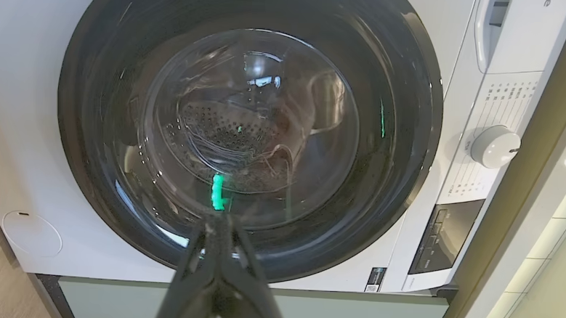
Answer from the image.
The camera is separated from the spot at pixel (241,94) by 46.4 centimetres.
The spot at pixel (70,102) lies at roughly 40.5 centimetres from the camera.
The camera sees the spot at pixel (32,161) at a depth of 48.6 centimetres.
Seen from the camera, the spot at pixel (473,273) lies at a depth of 63.2 centimetres.
